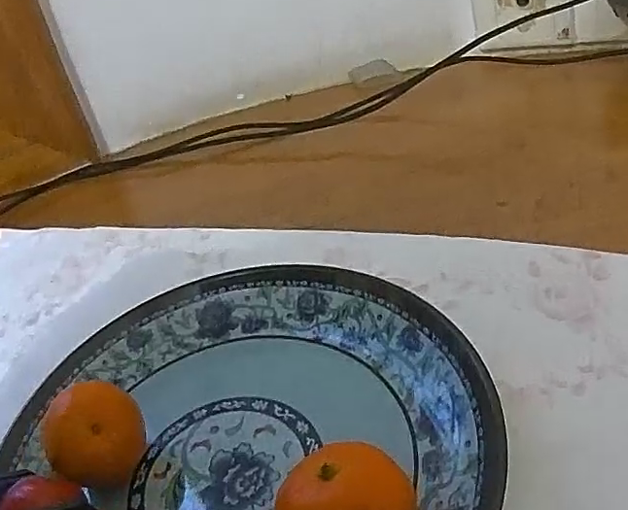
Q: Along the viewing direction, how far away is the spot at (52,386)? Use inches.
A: 8 inches.
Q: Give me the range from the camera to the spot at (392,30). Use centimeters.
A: 48 centimeters.
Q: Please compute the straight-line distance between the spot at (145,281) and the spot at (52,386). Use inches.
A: 4 inches.
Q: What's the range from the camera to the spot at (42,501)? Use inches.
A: 6 inches.
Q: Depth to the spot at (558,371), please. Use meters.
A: 0.19 meters.
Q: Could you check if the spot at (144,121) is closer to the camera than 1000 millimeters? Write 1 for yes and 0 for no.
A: 1
